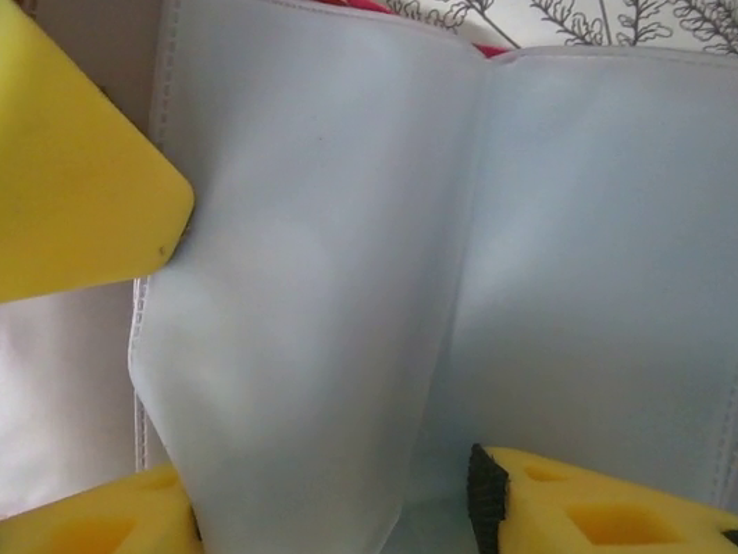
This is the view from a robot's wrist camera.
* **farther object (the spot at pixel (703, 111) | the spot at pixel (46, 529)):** the spot at pixel (703, 111)
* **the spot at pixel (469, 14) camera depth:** 103mm
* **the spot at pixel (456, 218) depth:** 102mm
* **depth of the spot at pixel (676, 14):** 98mm
